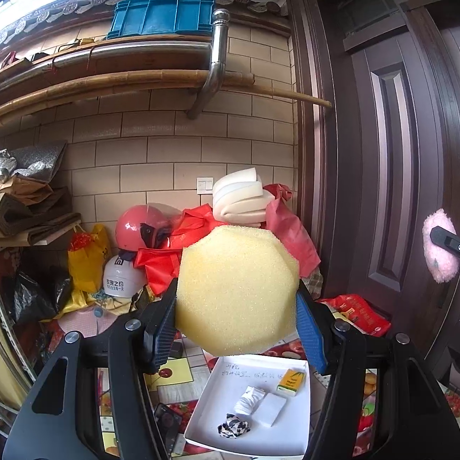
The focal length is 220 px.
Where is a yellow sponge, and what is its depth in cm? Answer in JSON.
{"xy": [238, 280], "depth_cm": 9.8}
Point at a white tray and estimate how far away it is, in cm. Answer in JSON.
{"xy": [234, 374], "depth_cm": 51.8}
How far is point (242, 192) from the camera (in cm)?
88.5
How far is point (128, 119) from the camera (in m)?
0.885
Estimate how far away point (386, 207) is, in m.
0.815
